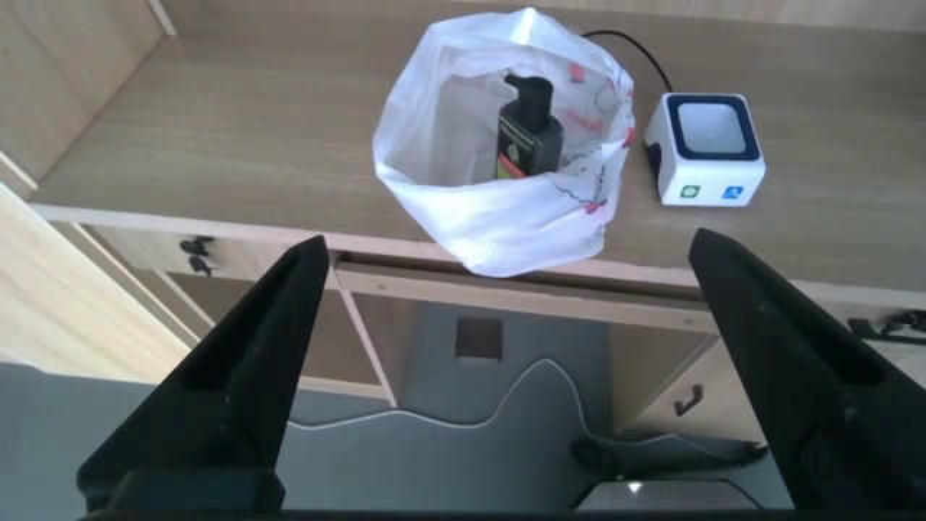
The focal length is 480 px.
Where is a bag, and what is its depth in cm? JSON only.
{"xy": [515, 225], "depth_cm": 42.2}
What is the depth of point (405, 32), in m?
0.703
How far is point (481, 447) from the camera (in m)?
1.057
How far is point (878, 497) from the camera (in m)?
0.071
